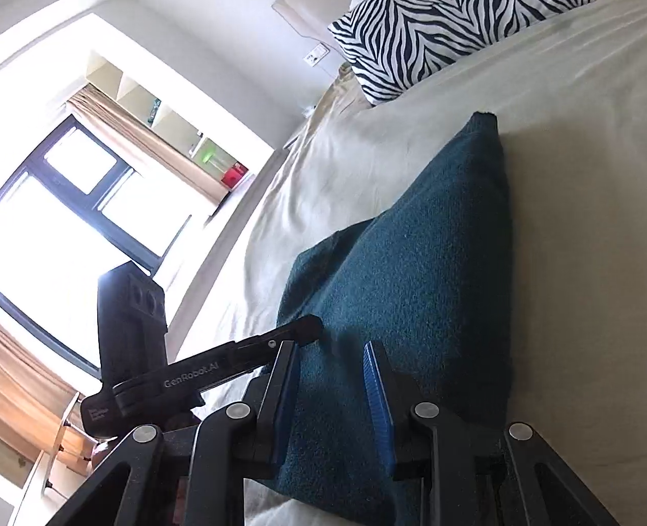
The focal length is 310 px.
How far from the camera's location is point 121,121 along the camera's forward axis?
7.122 ft

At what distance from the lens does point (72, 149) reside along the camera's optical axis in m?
2.066

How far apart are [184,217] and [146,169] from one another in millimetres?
576

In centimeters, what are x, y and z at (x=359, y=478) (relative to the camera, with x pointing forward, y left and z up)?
(14.2, -1.9, -11.7)

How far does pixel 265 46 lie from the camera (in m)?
1.802

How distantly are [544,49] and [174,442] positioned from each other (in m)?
0.529

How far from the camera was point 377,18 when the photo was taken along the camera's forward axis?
21.38 inches

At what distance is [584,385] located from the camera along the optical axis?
0.103m

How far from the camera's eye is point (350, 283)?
225mm

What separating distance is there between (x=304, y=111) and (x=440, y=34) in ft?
6.013

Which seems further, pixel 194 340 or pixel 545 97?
pixel 194 340

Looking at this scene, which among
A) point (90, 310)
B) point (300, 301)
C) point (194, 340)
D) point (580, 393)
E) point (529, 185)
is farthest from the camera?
point (90, 310)

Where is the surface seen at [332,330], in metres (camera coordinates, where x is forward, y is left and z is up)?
(0.216, -0.006, -0.047)

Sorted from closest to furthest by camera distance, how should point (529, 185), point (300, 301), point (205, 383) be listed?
point (205, 383)
point (529, 185)
point (300, 301)

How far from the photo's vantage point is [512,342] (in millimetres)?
151

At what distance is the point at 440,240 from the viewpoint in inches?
6.72

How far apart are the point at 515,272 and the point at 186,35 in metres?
2.703

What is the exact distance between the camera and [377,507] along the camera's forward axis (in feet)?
0.417

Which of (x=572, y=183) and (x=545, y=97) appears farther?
(x=545, y=97)

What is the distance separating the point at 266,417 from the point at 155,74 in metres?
2.564

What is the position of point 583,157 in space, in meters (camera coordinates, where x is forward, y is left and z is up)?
(0.167, -0.195, 0.081)

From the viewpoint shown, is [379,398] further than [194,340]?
No

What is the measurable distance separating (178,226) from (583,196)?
2.856m
